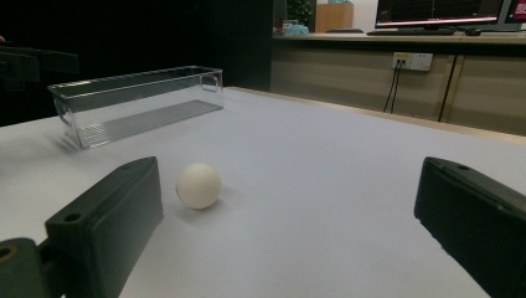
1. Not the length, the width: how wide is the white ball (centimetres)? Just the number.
3.7
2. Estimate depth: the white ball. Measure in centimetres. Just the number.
22.2
